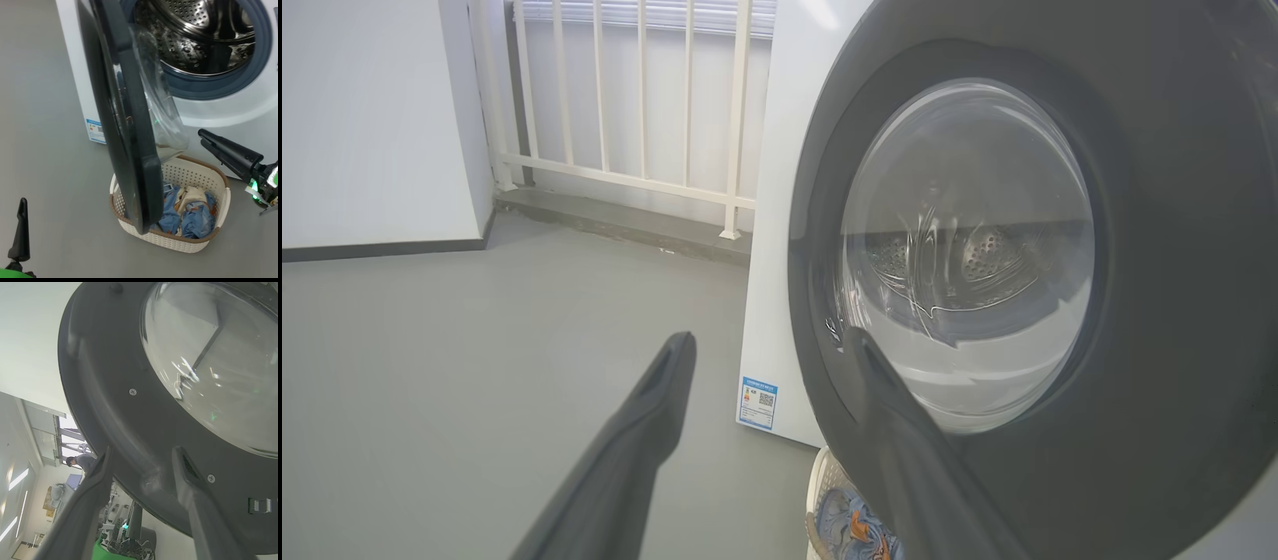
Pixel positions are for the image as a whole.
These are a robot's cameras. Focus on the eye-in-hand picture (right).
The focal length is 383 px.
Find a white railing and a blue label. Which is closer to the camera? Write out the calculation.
White railing: at (639, 102), depth ≈ 145.5 cm
Blue label: at (759, 402), depth ≈ 70.5 cm
Compare the depths: 70.5 < 145.5
Closer: blue label
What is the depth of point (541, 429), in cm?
69.8
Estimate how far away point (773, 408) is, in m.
0.701
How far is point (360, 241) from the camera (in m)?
1.204
